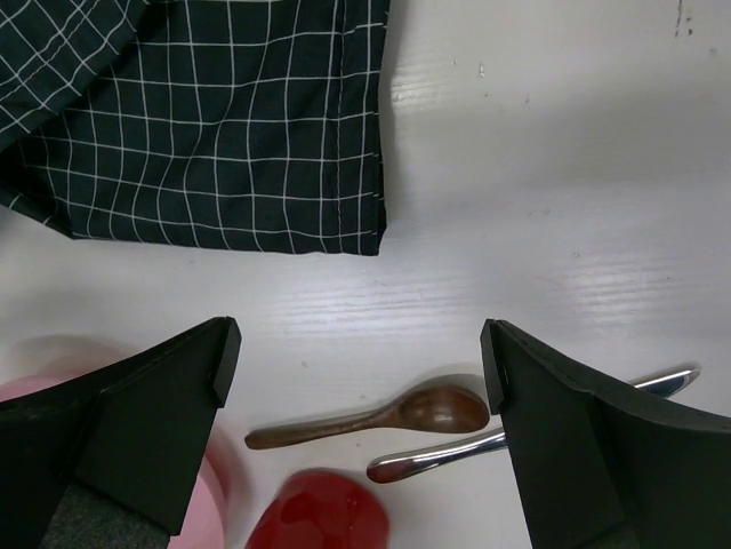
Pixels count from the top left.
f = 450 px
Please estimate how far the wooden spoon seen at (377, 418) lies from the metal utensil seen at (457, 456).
Approximately 5.2 cm.
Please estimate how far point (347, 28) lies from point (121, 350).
Approximately 24.2 cm.
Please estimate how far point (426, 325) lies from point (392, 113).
Approximately 10.4 cm.
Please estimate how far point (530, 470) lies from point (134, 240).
Approximately 22.0 cm.
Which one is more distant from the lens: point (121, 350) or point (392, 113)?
Point (121, 350).
